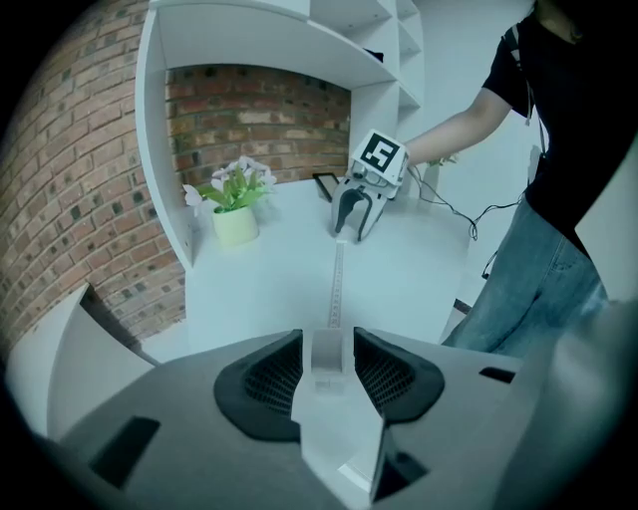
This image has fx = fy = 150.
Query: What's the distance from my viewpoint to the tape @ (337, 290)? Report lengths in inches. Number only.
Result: 8.5
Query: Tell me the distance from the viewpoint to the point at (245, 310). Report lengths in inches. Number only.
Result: 7.2
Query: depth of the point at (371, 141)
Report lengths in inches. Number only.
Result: 8.2
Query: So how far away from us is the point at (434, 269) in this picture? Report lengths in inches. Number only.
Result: 9.8
